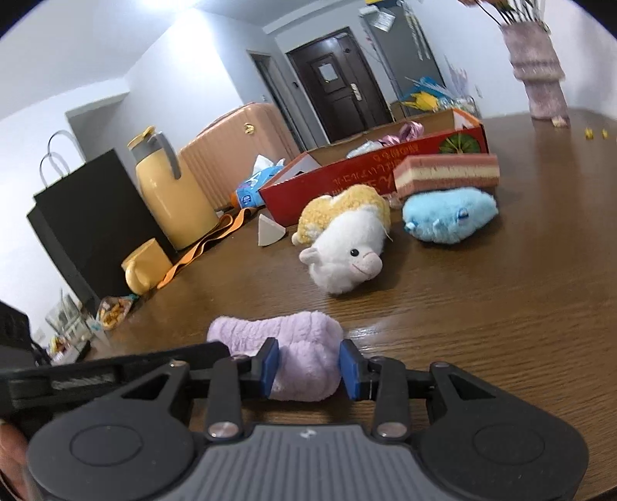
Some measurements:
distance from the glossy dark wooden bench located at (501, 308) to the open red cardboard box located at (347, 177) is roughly 258 mm
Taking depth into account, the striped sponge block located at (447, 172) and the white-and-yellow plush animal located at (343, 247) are 125 mm apart.
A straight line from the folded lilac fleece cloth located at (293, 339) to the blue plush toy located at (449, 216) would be 155 mm long.
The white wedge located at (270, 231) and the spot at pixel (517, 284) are 319 mm apart.
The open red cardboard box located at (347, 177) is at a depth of 349 mm.
